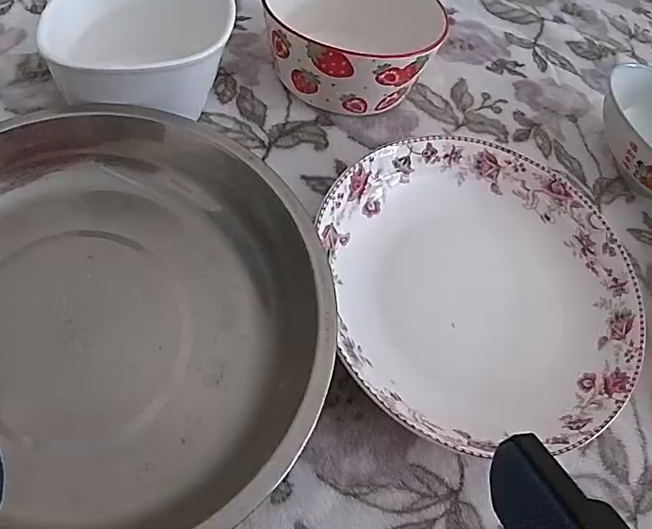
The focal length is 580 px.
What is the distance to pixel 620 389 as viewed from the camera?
0.821ft

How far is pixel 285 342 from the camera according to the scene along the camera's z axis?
25.1cm

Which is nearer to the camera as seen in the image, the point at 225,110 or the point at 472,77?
the point at 225,110

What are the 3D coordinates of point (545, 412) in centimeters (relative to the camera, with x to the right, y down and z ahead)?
(10.6, 6.9, 25.7)

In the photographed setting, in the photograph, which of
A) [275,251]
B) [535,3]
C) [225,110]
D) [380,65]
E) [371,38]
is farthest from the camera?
[535,3]

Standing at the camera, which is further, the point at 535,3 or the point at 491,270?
the point at 535,3

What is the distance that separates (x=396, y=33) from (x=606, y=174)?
6.80 inches

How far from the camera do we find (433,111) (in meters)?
0.366

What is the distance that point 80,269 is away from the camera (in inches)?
10.44

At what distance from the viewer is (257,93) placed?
0.351 m

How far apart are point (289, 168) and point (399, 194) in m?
0.063

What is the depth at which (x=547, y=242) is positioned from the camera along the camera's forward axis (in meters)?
0.315

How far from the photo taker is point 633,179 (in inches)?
13.47

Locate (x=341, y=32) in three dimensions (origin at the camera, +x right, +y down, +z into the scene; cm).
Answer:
(1.4, -16.2, 38.4)

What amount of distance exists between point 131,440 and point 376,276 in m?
0.139

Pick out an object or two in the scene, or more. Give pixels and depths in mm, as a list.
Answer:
- big steel plate [76, 342]: 246 mm
- pink-flower plate [481, 285]: 294 mm

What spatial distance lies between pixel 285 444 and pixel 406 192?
162mm

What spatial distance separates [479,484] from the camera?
0.791 feet
